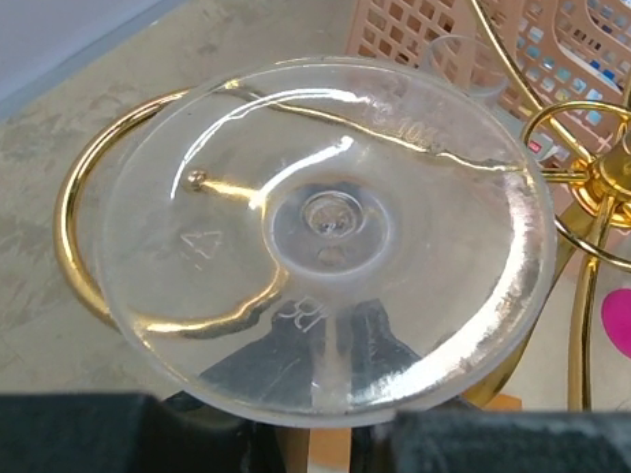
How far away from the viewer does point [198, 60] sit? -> 572 mm
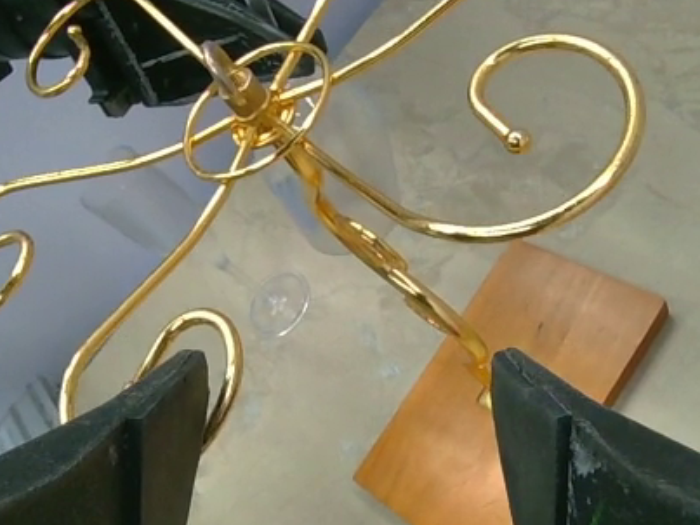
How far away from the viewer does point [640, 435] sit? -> 94 mm
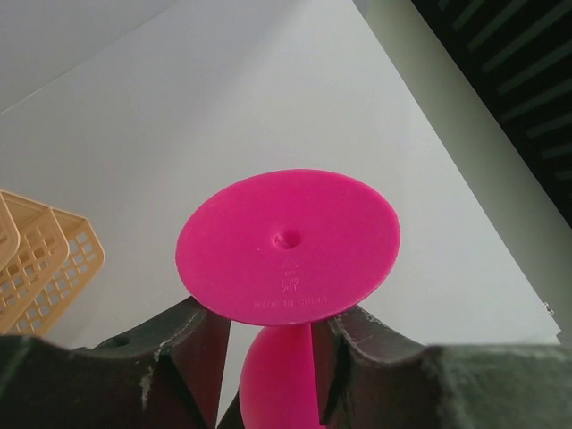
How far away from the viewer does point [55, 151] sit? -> 675 mm
